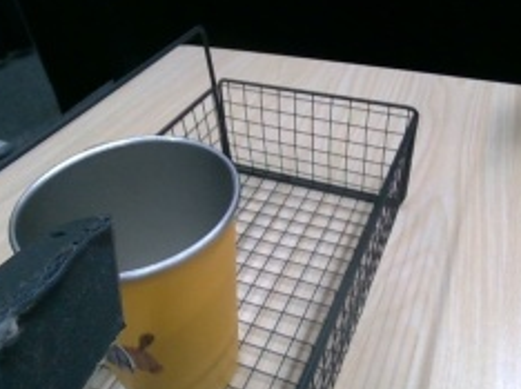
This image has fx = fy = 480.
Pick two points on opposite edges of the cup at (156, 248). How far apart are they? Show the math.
Physical span ≈ 11.4 cm
Opposite edges: (81, 153), (237, 350)
Apparent span = √((237 − 81)² + (350 − 153)²) = 251 px
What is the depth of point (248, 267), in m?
0.31
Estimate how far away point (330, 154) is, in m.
0.41
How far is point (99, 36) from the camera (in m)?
1.48
